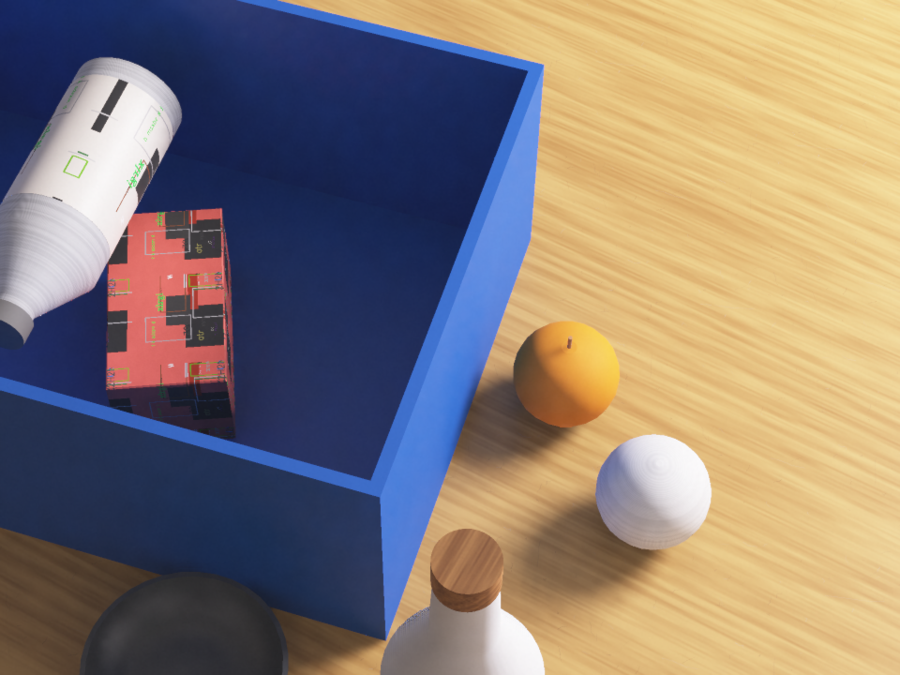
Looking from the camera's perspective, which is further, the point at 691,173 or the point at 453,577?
the point at 691,173

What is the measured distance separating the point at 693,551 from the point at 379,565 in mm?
213

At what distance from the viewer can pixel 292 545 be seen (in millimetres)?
1018

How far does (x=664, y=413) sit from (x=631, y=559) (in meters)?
0.10

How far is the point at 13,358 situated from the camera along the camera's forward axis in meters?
1.18

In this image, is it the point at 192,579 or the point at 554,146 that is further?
the point at 554,146

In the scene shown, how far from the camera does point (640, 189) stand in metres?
1.27

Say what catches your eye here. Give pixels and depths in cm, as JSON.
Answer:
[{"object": "box", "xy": [172, 322], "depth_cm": 112.0}, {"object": "ball", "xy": [652, 492], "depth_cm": 106.8}]

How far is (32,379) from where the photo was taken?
3.856ft

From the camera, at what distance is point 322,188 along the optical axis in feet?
4.12

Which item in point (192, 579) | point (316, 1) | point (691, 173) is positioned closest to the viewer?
point (192, 579)

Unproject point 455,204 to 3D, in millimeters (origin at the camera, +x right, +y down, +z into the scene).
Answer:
(3, -86, 1225)

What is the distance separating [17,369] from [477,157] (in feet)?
1.03

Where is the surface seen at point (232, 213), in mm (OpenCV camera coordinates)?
(-143, -82, 1248)

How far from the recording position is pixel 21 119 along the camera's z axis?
129.1 centimetres

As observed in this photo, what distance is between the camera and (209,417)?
1.13m

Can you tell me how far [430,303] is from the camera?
3.970 feet

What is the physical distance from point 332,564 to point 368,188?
309 millimetres
